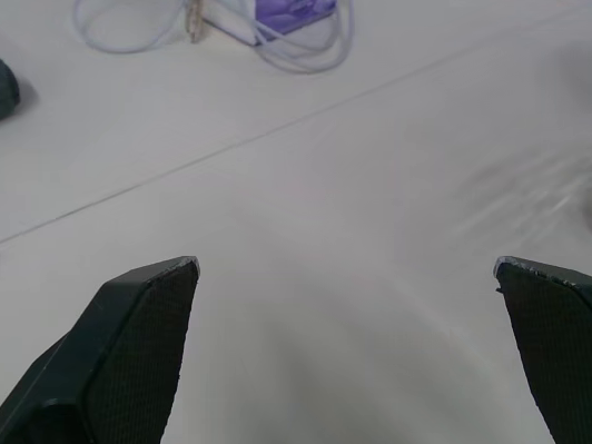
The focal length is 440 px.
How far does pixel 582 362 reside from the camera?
0.068 metres

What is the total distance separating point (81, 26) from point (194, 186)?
0.237 meters

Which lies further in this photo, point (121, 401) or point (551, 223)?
point (551, 223)

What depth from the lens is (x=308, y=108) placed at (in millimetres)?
347

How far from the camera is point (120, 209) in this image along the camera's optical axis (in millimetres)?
260

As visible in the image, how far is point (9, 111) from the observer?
0.312m

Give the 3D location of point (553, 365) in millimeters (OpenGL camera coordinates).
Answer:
(47, -26, -77)

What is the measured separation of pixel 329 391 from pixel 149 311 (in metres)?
0.137

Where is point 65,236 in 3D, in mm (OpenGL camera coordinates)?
(-126, -8, -243)

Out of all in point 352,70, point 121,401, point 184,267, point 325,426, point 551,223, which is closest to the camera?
point 121,401

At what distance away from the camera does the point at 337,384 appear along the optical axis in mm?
193

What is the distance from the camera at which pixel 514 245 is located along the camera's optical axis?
26.6 cm

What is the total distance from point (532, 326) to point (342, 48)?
1.241ft

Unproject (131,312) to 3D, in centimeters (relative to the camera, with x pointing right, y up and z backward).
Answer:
(-2.5, -1.4, -6.8)

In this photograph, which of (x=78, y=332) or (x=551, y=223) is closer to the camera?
(x=78, y=332)

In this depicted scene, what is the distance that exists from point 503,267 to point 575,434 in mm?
37

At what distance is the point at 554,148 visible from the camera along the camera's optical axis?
1.086 ft

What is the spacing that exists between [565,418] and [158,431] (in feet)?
0.232

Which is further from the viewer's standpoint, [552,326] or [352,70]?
[352,70]

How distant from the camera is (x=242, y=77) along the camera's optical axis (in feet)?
1.212

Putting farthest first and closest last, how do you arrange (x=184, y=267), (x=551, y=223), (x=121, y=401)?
(x=551, y=223) → (x=184, y=267) → (x=121, y=401)

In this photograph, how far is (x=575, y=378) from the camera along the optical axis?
70mm

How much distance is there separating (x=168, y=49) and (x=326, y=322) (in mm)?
293
